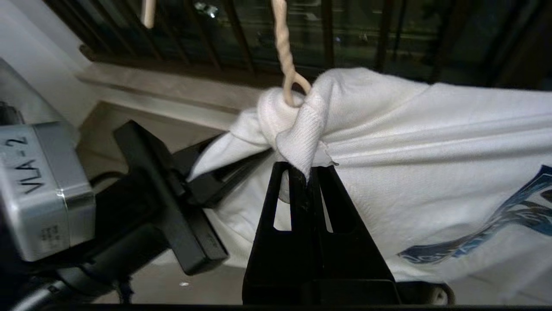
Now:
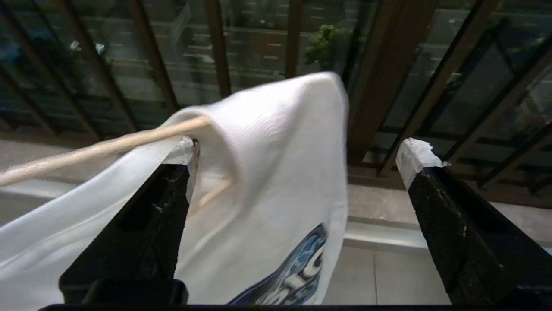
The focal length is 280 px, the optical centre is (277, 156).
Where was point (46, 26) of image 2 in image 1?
out of view
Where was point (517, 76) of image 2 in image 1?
out of view
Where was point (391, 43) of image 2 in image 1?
out of view
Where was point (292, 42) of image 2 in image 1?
out of view
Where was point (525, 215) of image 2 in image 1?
out of view
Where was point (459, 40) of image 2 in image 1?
out of view
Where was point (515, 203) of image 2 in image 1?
out of view
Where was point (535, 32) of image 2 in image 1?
out of view
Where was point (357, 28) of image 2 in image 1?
out of view
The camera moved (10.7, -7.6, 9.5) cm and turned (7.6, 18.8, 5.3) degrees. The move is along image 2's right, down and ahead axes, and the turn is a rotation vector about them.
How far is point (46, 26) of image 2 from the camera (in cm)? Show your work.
Match in image 1: out of view, so can't triangulate
Depth by eye ≈ 52.2 cm
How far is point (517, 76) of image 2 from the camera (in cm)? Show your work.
Match in image 1: out of view, so can't triangulate
Depth by eye ≈ 48.3 cm
